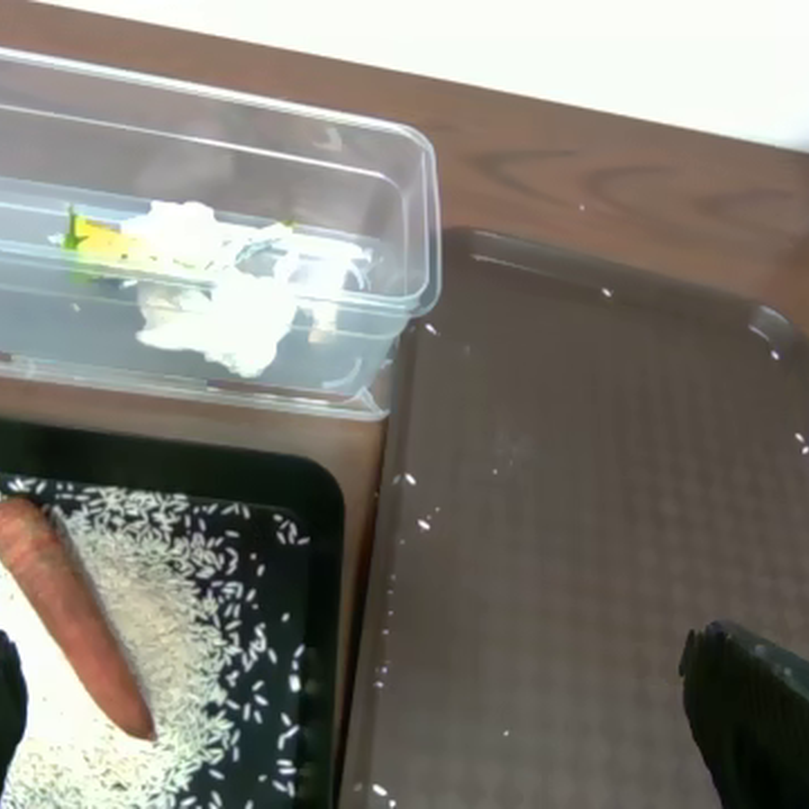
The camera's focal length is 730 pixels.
How long is the orange-brown stick, as best you can tell (centimetres)? Number only.
12.1
How far back from the lens is the orange-brown stick (centimetres)? Number only.
31.0
